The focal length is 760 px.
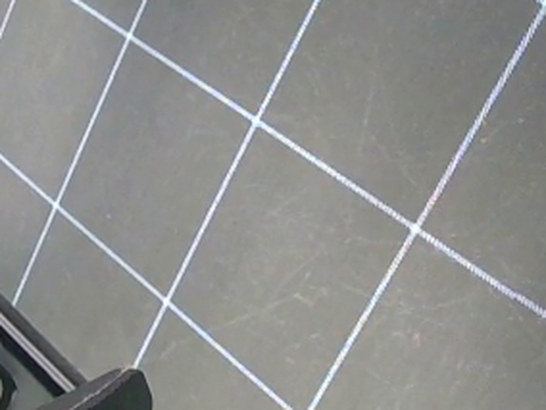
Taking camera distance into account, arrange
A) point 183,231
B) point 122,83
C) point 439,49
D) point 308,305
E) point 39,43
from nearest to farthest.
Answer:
point 439,49
point 308,305
point 183,231
point 122,83
point 39,43

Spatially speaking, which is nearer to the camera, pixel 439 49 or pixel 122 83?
pixel 439 49

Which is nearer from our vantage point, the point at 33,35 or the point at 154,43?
the point at 154,43

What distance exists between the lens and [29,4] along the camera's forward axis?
49.6cm

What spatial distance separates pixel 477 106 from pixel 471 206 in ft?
0.14

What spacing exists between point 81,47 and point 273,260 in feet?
0.61

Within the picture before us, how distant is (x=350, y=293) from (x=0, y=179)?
0.26 metres

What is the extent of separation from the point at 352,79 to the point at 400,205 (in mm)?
64

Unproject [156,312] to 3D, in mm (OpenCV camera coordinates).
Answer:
(-62, 59, 415)

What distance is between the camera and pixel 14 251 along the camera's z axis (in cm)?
48.8

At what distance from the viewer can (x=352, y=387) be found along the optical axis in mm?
341

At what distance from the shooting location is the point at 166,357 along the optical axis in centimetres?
40.9

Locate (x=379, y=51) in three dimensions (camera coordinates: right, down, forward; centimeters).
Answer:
(4.9, -6.9, 35.0)

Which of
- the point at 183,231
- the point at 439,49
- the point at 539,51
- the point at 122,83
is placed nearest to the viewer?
the point at 539,51

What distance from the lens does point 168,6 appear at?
430 mm

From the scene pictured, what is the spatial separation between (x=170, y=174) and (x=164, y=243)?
1.46 inches

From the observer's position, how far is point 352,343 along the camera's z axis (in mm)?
344

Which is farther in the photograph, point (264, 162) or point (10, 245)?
point (10, 245)

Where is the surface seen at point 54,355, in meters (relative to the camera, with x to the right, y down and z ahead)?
(-0.129, 0.090, 0.462)

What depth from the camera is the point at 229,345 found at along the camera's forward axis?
1.262 feet

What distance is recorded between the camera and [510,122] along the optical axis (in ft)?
1.02

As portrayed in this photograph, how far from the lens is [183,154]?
0.41 m
